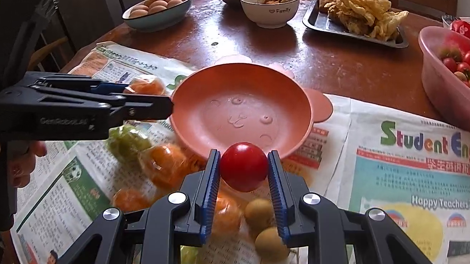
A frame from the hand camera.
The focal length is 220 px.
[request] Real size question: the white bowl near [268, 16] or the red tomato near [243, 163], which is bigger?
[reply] white bowl
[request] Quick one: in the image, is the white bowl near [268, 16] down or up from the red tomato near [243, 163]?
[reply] up
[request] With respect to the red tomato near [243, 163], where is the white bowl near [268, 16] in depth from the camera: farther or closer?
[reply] farther
